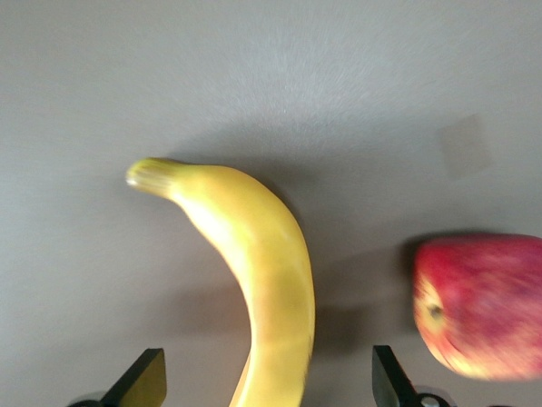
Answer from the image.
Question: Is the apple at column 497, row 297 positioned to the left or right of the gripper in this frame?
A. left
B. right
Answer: B

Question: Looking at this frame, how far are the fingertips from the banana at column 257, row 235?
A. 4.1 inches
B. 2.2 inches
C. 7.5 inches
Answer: B

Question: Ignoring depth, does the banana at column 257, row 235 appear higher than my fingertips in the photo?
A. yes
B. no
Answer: A

